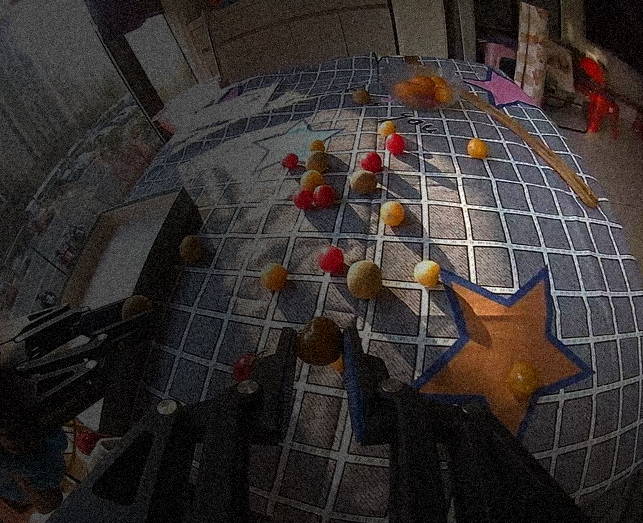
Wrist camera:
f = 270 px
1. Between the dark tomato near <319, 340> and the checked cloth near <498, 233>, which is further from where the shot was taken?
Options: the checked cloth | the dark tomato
the checked cloth
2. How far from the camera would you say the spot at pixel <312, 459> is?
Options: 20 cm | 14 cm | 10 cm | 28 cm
14 cm
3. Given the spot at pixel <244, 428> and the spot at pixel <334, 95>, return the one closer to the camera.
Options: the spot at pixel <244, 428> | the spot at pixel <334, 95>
the spot at pixel <244, 428>
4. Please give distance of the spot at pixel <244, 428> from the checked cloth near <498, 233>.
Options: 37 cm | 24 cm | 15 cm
24 cm
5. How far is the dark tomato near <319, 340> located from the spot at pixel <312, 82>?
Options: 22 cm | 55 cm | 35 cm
55 cm
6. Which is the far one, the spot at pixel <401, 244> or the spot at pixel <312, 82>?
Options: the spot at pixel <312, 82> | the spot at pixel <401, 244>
the spot at pixel <312, 82>
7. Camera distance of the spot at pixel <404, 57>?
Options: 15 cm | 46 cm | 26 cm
46 cm
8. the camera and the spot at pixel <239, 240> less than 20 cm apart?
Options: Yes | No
No
